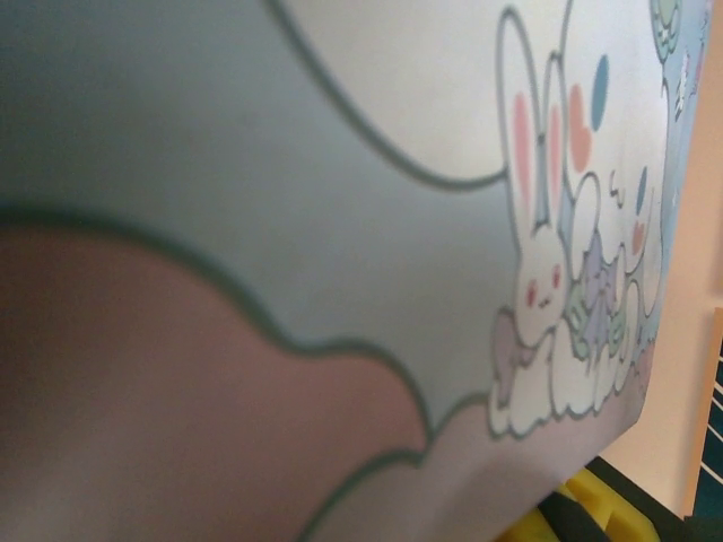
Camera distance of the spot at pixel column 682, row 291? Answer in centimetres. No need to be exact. 53 cm.
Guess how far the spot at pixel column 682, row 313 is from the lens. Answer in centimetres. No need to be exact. 53 cm.
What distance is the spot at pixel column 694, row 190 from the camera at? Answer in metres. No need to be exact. 0.52 m.
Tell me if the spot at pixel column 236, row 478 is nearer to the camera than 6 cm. Yes.
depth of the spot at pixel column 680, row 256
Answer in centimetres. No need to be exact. 53 cm.
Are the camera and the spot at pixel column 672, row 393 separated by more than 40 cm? Yes.
